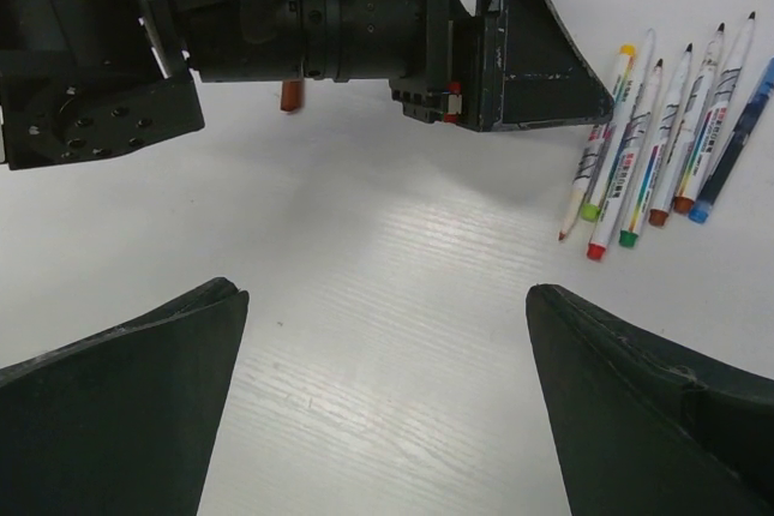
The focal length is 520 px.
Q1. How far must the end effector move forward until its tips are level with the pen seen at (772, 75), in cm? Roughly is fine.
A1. About 18 cm.

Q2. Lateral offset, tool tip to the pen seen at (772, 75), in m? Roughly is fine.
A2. 0.23 m to the right.

